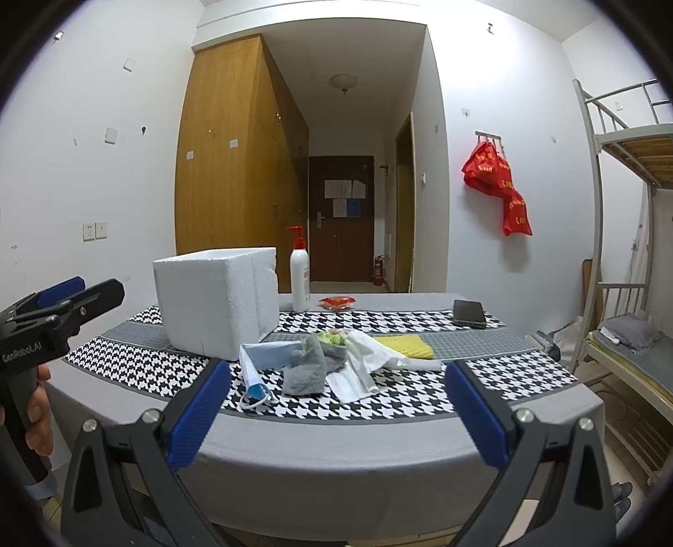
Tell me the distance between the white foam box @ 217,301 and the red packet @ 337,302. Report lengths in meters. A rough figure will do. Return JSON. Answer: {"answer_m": 0.31}
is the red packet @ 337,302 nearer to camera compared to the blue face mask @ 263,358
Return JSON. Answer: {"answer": false}
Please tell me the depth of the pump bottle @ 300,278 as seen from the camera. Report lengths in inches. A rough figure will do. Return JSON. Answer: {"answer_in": 23}
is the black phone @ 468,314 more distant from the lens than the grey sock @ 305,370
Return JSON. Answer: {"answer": true}
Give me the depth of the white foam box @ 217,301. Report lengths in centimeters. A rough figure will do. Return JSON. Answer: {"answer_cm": 35}
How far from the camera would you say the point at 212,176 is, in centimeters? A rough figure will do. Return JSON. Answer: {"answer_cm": 149}
